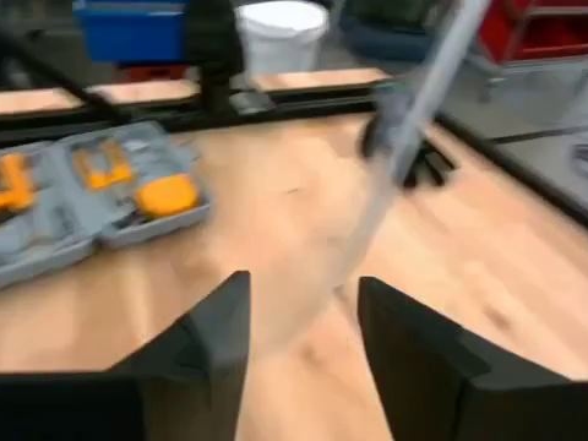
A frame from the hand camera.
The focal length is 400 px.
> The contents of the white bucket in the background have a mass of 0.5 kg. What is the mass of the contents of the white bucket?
0.5 kg
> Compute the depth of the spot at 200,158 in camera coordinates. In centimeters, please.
52.1 cm.
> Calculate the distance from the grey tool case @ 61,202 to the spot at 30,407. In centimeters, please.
42.3 cm.
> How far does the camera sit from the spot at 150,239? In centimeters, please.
39.7 cm.
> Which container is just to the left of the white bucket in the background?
A blue bin
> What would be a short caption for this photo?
Gripper above a wooden workbench
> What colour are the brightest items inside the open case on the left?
They are orange.
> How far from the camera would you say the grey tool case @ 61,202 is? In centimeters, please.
39.5 cm.
